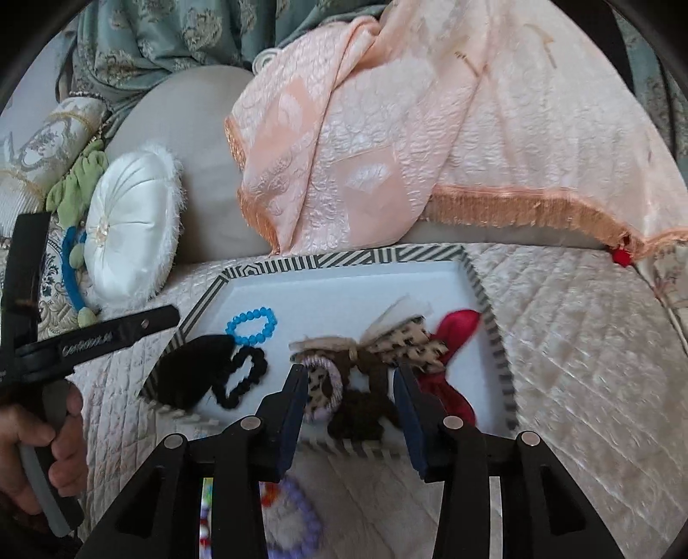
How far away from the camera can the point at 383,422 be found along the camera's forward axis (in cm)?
16.9

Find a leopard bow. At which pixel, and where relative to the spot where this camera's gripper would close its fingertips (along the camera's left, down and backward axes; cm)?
(404, 344), offset (-4.2, -0.8, -6.2)

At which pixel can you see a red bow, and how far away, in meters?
(458,328), 0.187 meters

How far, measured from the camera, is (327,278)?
34.2cm

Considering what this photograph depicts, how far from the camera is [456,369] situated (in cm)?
20.8

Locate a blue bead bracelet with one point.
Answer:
(252, 324)

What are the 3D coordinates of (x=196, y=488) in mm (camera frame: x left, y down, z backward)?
(43, 53, -54)

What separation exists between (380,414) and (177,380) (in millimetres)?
186

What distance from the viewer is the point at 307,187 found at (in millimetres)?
381

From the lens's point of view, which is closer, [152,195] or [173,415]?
[173,415]

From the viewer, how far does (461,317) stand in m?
0.193

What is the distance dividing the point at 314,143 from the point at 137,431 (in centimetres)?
44.6

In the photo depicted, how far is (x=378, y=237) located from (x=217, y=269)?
12.86 inches

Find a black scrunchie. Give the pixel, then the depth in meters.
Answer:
(241, 378), 0.242 meters

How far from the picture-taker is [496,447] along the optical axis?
2.54 inches

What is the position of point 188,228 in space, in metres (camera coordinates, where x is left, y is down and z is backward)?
(0.359, -0.175, -0.508)

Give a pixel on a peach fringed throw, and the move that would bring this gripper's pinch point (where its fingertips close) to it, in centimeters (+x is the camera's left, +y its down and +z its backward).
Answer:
[430, 129], offset (-10.6, -26.1, -14.1)

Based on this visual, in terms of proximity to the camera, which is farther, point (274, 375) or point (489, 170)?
point (489, 170)

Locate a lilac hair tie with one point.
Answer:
(327, 387)

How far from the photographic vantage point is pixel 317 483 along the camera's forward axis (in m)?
0.158

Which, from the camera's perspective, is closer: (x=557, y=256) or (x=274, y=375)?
(x=274, y=375)

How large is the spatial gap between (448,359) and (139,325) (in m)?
0.225

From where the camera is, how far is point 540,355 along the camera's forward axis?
0.634 feet
